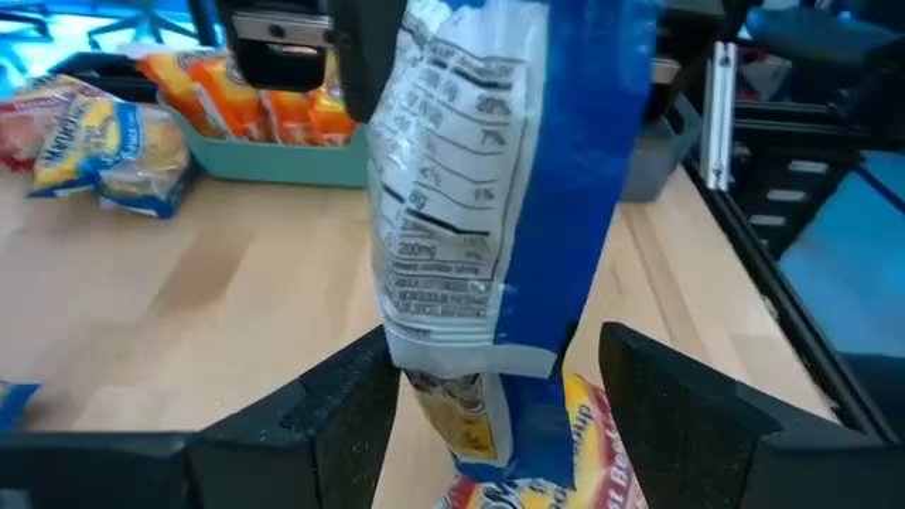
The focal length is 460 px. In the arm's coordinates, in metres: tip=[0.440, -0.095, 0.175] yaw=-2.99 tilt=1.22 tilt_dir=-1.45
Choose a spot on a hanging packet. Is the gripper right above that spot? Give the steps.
Hanging packet: at (474, 184)
Where the gripper would land: (499, 339)
Offset right in the picture ≈ -0.011 m
Offset up in the picture ≈ -0.008 m, ignoring height (the point only appears above the landing spot because of the viewpoint)
Picture right, in the arm's axes = (cos(yaw), sin(yaw)) = (cos(-2.99), sin(-2.99)) = (-0.989, -0.151)
Picture up, in the arm's axes = (-sin(yaw), cos(yaw)) = (0.151, -0.989)
Move = offset right × picture right + offset up × picture up = -0.011 × (-0.989, -0.151) + (-0.008) × (0.151, -0.989) = (0.010, 0.010) m
Target = tip + move = (0.440, -0.095) + (0.010, 0.010) = (0.450, -0.085) m
Length of the move = √(0.010² + 0.010²) = 0.014 m
Lined up (within 0.02 m)? 0.014 < 0.02, so yes
